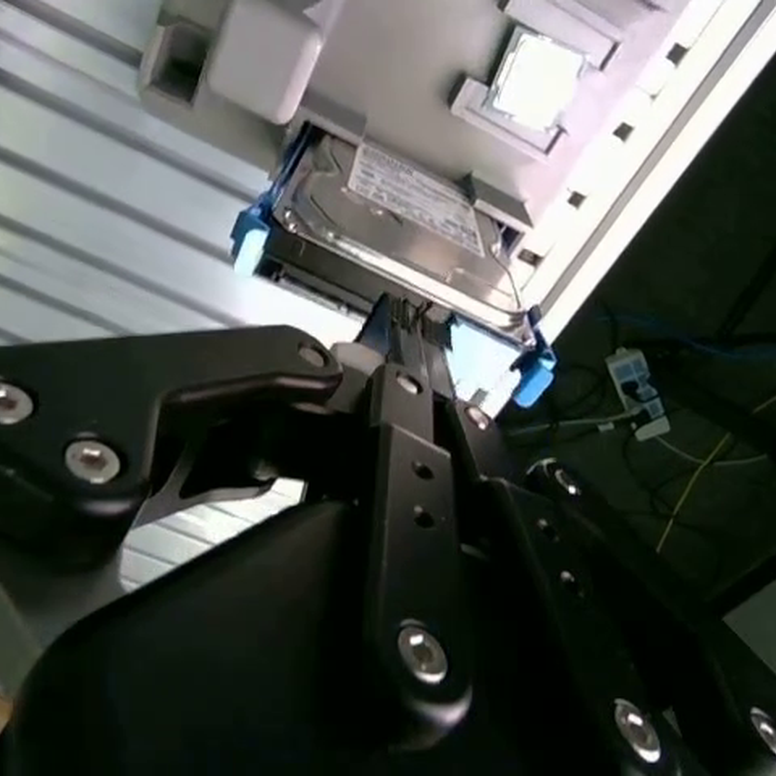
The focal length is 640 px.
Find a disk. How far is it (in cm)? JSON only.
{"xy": [403, 209], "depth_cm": 25.3}
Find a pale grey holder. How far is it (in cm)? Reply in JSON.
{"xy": [379, 81], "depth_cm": 31.1}
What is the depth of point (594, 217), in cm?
35.0
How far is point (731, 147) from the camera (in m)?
1.064
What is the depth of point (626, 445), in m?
1.417
